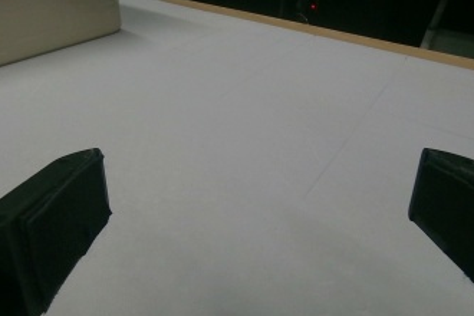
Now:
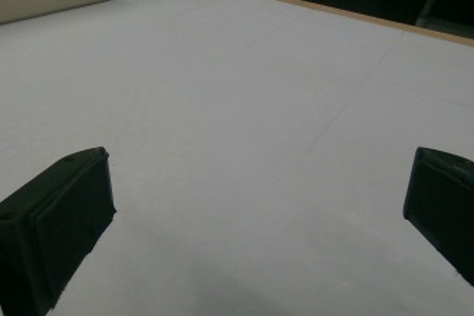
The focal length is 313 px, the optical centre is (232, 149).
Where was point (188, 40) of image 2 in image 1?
[191, 74]
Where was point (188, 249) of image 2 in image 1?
[183, 305]
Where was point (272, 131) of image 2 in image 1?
[270, 172]
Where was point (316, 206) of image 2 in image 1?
[313, 255]
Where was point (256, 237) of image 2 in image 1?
[251, 292]
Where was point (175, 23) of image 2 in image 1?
[179, 55]
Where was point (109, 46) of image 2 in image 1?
[114, 82]
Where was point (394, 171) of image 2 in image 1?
[394, 215]
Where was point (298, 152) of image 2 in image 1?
[296, 196]
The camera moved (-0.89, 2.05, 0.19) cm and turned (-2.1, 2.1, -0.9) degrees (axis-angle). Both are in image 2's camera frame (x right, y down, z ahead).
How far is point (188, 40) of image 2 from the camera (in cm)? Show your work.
Same point in image 1: (191, 74)
Lens distortion: small
With the camera's turn undone = (191, 74) rotated by (2.1, -2.1, 0.9) degrees = (180, 61)
Disparity in y = 61 - 40 = 21 px
Pixels from centre = 61 - 149 = -88 px
Depth = (focal length * move down - pixels from centre * move ahead) / disparity = (313 * 2.05 - (-88) * 0.19) / 21 = (641.65 - (-16.72)) / 21 = 658.37 / 21 = 31.4 cm
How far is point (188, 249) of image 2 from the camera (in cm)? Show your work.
Same point in image 1: (183, 305)
Lens distortion: small
With the camera's turn undone = (183, 305) rotated by (2.1, -2.1, 0.9) degrees = (170, 291)
Disparity in y = 291 - 249 = 42 px
Pixels from centre = 291 - 149 = 142 px
Depth = (focal length * move down - pixels from centre * move ahead) / disparity = (313 * 2.05 - 142 * 0.19) / 42 = (641.65 - 26.98) / 42 = 614.67 / 42 = 14.6 cm
